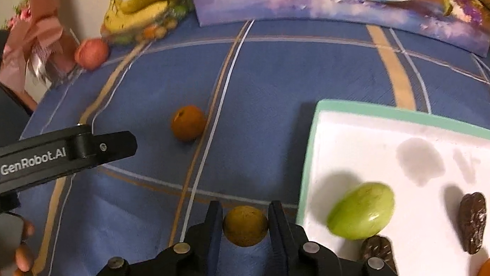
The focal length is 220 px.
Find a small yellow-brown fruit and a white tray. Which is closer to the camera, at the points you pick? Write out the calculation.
Small yellow-brown fruit: at (245, 225), depth ≈ 11.3 cm
White tray: at (417, 135), depth ≈ 16.3 cm
Depths: 11.3 < 16.3
Closer: small yellow-brown fruit
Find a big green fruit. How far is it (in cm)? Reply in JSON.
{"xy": [361, 210], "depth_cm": 12.0}
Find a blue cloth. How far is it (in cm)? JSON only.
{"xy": [262, 78], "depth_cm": 23.9}
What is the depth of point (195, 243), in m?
0.081
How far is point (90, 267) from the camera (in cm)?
16.9
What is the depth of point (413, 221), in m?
0.132
